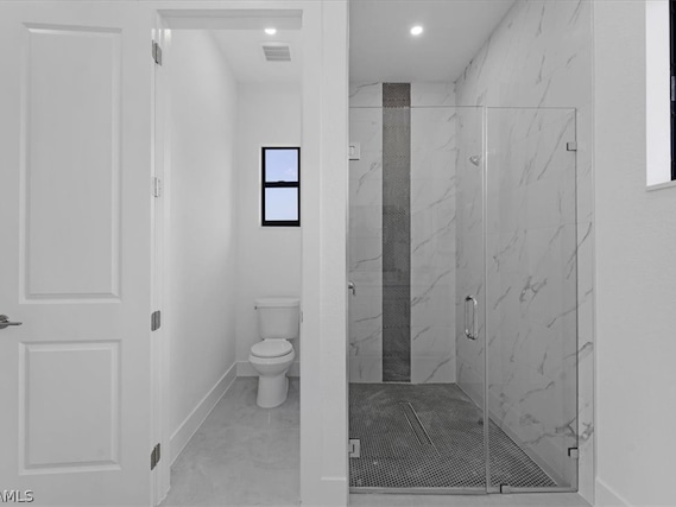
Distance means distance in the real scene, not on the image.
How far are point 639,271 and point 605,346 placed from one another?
418mm

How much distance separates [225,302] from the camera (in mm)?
3540

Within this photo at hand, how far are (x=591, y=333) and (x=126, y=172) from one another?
2354mm

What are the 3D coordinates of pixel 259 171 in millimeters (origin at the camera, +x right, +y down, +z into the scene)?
(-789, -823, 3979)

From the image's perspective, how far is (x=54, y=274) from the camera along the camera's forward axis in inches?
70.3

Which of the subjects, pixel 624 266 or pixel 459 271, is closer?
pixel 624 266

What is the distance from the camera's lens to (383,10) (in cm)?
262

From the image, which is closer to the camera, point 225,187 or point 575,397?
point 575,397

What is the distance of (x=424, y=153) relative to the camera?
85.0 inches

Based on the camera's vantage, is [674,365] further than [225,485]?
No

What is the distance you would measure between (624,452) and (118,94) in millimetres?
2777

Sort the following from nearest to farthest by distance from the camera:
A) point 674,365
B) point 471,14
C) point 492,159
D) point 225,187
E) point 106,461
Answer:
point 674,365
point 106,461
point 492,159
point 471,14
point 225,187

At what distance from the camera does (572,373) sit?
2081 mm

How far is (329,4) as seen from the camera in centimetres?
192

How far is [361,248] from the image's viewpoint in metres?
2.11

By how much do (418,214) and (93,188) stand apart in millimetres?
1602

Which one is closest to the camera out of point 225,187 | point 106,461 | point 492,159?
point 106,461

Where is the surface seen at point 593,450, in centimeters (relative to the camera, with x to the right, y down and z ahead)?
(125, 96, 198)

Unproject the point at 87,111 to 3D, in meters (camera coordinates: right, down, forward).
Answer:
(-1.15, -0.65, 1.80)

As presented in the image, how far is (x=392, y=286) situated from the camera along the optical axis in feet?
7.14

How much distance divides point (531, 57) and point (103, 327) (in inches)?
111

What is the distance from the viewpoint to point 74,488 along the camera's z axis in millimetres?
1776

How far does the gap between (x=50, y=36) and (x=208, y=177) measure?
1.37 m
